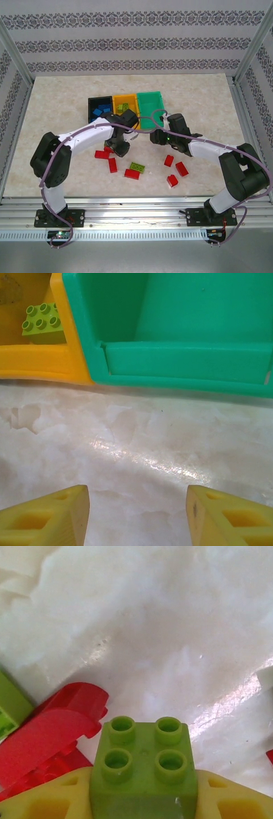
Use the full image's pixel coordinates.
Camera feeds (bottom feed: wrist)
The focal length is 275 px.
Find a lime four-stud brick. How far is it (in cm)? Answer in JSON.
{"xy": [142, 770], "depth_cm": 8.2}
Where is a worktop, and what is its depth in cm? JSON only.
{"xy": [187, 635], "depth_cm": 13.3}
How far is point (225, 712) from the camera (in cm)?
14.7
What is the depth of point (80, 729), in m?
0.121
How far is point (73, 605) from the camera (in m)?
0.131
